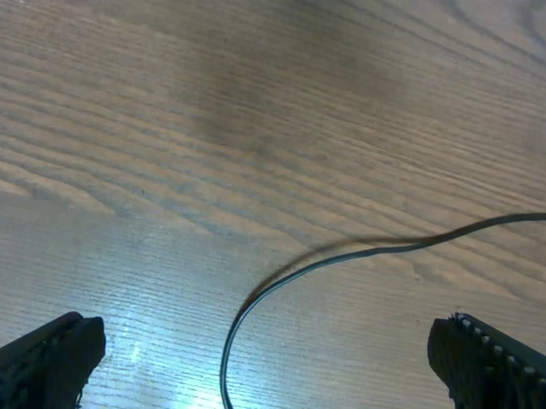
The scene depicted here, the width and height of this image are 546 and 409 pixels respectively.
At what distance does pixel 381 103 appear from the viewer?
0.996 feet

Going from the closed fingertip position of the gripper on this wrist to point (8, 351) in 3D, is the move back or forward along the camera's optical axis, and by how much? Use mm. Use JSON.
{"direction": "back", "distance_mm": 27}

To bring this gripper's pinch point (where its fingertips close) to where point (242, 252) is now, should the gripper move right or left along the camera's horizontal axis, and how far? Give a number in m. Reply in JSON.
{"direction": "left", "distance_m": 0.022}

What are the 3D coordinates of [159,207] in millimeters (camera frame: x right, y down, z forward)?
(-85, 2, 277)

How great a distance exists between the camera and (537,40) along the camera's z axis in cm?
32.6

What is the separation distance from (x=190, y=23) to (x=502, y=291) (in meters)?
0.341

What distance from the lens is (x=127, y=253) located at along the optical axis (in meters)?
0.273

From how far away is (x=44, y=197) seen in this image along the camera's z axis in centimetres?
26.4

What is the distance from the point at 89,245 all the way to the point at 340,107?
0.220m

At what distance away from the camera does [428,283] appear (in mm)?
311

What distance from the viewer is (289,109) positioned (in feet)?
0.957

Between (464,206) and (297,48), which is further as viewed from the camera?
(464,206)

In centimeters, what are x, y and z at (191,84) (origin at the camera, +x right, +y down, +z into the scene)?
(-6.2, -9.1, 28.0)

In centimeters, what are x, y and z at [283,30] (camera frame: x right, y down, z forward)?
(0.8, -13.8, 29.1)

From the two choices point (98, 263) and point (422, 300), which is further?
point (422, 300)

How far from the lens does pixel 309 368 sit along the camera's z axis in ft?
0.970

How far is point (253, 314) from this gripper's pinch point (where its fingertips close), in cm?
20.0

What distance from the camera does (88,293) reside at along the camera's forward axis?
0.269m

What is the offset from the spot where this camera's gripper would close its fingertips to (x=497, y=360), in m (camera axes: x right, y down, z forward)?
(0.045, -0.004, -0.024)

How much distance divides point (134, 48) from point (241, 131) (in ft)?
0.328

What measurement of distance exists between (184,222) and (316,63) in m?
0.163

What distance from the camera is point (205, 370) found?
28.3 centimetres

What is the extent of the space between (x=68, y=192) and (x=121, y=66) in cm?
10.1

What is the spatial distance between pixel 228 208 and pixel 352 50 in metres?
0.162

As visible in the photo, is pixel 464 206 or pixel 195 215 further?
pixel 464 206
